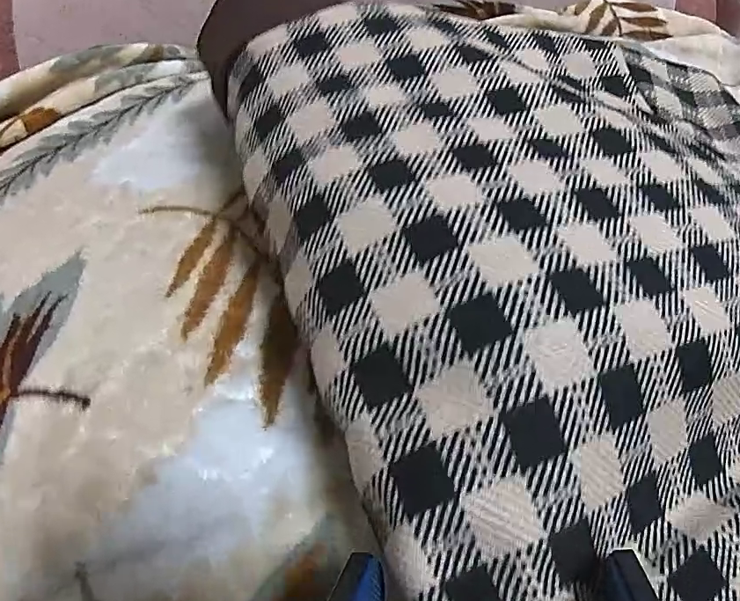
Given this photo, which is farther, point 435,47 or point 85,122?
point 85,122

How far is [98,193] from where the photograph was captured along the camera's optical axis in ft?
0.809

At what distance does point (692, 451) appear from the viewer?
11.7cm

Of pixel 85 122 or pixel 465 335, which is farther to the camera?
pixel 85 122

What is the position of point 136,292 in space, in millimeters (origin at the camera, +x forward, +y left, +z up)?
(193, 89, 7)

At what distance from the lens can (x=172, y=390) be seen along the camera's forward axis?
16.1 centimetres

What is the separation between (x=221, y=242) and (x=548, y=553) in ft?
0.548

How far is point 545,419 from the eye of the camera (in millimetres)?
114

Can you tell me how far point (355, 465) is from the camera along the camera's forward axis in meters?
0.120

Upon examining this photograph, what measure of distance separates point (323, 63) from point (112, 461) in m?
0.145

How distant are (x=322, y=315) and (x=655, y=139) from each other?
146 millimetres

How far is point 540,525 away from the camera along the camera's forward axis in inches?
4.06

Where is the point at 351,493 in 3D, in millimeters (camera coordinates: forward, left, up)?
(135, 6, -50)

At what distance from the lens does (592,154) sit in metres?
0.167

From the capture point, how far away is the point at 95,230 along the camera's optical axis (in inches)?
8.79

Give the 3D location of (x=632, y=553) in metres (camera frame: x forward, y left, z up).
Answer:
(0.093, -0.053, -0.051)

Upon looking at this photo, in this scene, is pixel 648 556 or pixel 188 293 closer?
pixel 648 556

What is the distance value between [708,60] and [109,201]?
50.6 cm

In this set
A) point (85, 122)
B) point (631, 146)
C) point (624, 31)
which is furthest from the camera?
point (624, 31)

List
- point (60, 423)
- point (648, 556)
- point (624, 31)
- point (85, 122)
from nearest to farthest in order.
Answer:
point (648, 556) → point (60, 423) → point (85, 122) → point (624, 31)

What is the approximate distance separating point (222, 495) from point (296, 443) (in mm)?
26

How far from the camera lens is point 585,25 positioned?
412 millimetres

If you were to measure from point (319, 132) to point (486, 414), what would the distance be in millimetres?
102
